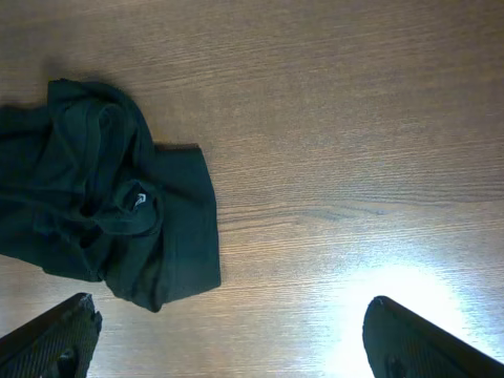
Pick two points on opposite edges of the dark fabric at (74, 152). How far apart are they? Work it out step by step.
Actual size ~ 22.9 cm
Edge pixels: (36, 264), (98, 83)
Size in pixels = sqrt((98 - 36)**2 + (264 - 83)**2) = 191 px
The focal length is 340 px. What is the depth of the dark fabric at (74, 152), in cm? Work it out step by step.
Depth = focal length * actual size / size in pixels = 340 * 22.9 / 191 = 40.8 cm
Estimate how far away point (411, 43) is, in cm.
37.1
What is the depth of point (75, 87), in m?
0.37
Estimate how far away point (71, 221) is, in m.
0.38
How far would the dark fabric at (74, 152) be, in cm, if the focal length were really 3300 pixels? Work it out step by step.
Depth = focal length * actual size / size in pixels = 3300 * 22.9 / 191 = 395.7 cm
